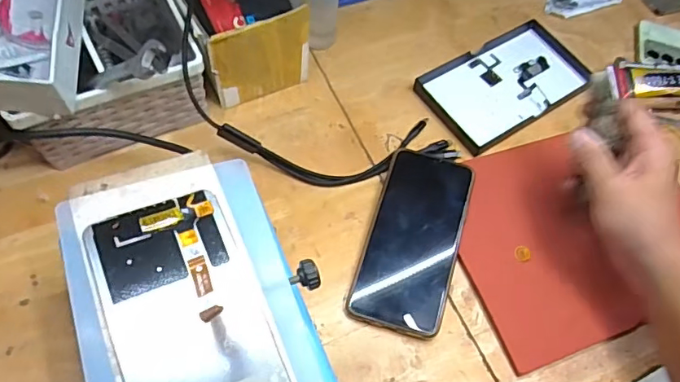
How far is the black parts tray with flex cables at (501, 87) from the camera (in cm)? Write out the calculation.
Edges: (440, 120), (563, 46)
Physical size ~ 15.2 cm
Size in pixels = sqrt((563 - 440)**2 + (120 - 46)**2) = 144 px
Focal length ~ 520 px
Distance from the camera = focal length * physical size / size in pixels = 520 * 15.2 / 144 = 54.9 cm
